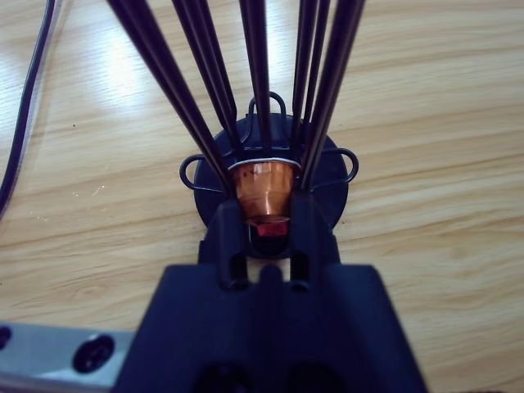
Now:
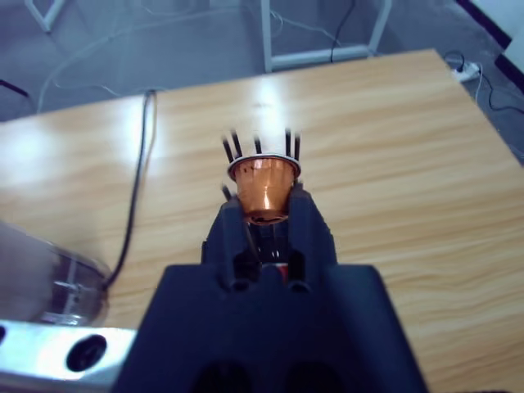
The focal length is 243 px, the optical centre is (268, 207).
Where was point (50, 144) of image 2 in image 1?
out of view
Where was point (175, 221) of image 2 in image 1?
[96, 126]
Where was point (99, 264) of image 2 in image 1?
out of view
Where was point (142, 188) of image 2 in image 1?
[45, 75]
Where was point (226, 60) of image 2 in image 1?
out of view
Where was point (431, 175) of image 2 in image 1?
out of view
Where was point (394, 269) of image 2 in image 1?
[478, 206]
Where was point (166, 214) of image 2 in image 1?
[81, 115]
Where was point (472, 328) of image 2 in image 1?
out of view
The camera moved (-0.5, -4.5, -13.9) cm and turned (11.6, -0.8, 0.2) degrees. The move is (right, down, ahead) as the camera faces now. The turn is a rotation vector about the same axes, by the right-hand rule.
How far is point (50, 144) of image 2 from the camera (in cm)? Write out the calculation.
Match in image 1: out of view, so can't triangulate
Depth ≈ 42.8 cm
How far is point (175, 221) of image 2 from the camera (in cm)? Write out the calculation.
Match in image 1: (96, 126)
Lens distortion: small
Without the rotation = (96, 126) rotated by (-11.6, 0.8, -0.2) degrees = (108, 179)
Shift in x = 108 − 175 = -67 px
Pixels from centre = 108 − 268 = -160 px
Depth = (focal length × move right − pixels from centre × move ahead) / shift = (243 × (-0.5) − (-160) × (-13.9)) / (-67) = (-121.5 − 2224) / (-67) = -2345.5 / (-67) = 35.0 cm
